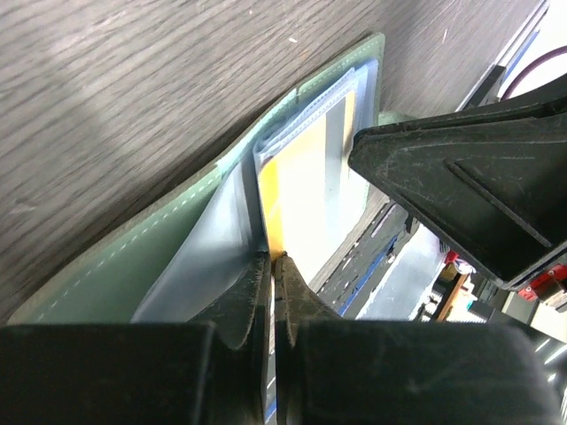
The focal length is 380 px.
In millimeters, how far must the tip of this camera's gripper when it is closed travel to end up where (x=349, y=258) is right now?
120

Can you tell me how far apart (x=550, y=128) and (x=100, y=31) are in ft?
0.453

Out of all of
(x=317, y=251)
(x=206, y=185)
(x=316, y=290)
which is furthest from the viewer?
(x=316, y=290)

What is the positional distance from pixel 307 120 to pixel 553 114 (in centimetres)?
9.7

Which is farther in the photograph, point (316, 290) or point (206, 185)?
point (316, 290)

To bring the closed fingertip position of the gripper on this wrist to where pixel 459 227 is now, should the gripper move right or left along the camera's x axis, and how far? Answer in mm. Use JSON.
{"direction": "right", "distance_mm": 76}

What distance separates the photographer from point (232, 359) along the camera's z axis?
4.5 centimetres

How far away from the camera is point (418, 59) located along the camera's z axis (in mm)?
209

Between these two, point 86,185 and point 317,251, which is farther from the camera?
point 317,251

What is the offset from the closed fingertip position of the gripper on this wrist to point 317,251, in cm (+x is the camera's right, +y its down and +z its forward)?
(2.1, 0.0, 3.3)

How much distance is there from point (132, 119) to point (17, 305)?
0.047 metres

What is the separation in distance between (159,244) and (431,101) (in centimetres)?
22.6

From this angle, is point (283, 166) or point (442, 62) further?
point (442, 62)

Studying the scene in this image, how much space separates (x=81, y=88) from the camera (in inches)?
2.82

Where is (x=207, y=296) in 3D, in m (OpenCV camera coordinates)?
(-0.024, 0.026, 0.120)

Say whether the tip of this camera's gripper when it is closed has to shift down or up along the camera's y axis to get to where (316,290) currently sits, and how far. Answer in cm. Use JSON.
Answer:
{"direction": "down", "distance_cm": 2.9}

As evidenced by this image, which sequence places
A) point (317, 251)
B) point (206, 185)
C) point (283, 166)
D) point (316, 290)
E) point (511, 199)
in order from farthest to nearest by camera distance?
point (316, 290) > point (317, 251) > point (511, 199) > point (283, 166) > point (206, 185)

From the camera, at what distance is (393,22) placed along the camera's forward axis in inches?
6.55

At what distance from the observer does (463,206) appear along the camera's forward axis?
0.151 metres

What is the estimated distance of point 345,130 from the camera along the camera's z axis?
15.7 cm

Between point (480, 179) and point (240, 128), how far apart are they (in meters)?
0.093

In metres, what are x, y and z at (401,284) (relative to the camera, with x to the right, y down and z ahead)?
(0.144, 0.088, 0.468)

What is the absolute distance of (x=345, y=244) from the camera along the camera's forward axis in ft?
0.791

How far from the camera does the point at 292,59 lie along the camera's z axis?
0.395 ft

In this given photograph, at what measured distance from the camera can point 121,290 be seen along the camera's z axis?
0.296 ft

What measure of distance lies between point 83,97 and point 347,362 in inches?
2.73

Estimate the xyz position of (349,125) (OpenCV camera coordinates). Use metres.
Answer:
(0.027, -0.036, 0.159)
